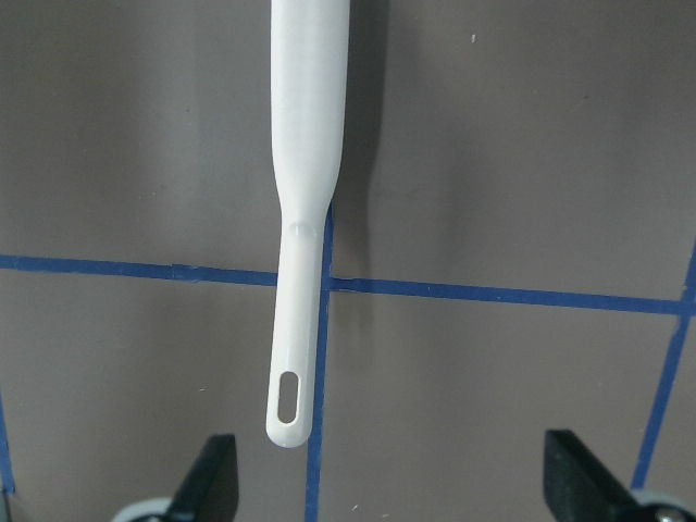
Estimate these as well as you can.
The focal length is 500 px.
the white brush at pixel 310,163 offset from gripper (L/R): Left by 3.3 centimeters.
TCP to the white brush at pixel 310,163 along tool axis: 11.2 centimeters.
